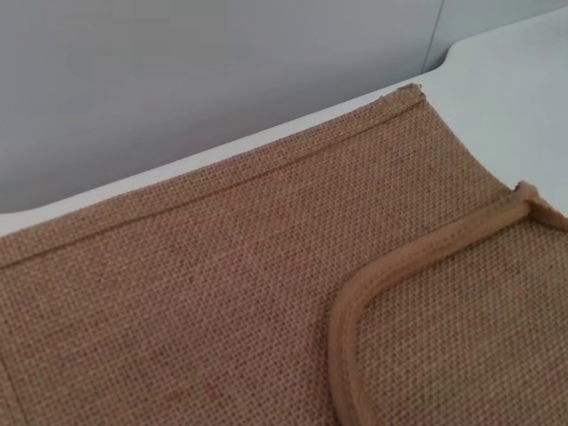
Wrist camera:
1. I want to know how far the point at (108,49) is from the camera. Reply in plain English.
I'd say 271 millimetres.
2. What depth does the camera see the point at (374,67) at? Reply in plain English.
404 millimetres or so.
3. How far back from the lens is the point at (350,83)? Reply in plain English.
That's 400 millimetres.
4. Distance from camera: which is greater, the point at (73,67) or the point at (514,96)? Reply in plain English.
The point at (514,96) lies farther out.
